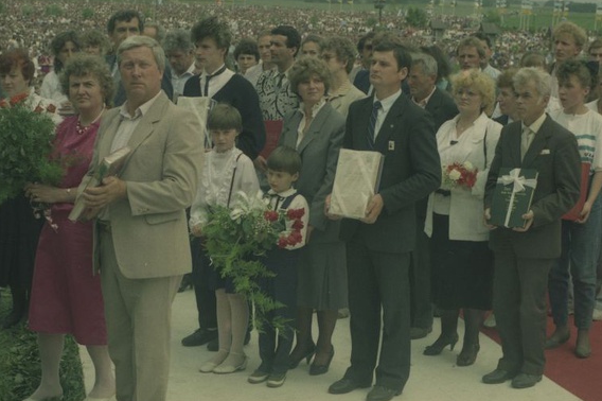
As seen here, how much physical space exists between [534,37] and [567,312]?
7.88 metres

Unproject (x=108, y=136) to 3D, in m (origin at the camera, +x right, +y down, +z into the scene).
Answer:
(-0.97, -0.32, 4.98)

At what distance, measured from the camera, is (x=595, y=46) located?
8.35m

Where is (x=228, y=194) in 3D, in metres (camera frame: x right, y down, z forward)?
(-0.45, -0.04, 6.15)

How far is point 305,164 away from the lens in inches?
242

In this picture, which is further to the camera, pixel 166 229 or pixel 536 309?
pixel 536 309

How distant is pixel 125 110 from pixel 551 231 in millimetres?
2646

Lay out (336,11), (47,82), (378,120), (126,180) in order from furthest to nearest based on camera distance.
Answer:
(336,11) > (47,82) > (378,120) > (126,180)

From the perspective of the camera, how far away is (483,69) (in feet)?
27.7

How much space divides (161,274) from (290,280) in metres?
1.44

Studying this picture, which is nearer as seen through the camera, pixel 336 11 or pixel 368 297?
pixel 368 297

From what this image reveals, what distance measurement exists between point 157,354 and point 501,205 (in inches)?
88.1

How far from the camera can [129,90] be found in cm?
485

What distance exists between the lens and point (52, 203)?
5.42 metres

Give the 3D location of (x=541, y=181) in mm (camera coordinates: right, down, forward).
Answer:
(1446, -112, 5892)

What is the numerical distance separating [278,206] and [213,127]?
2.15 feet

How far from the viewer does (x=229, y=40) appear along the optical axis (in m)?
6.91

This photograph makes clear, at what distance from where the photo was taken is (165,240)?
188 inches

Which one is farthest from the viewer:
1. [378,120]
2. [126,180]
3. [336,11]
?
[336,11]

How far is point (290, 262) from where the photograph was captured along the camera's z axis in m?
6.05

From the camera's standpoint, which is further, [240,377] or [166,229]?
[240,377]

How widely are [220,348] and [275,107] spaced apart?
2037mm

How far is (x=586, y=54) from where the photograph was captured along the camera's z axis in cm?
963
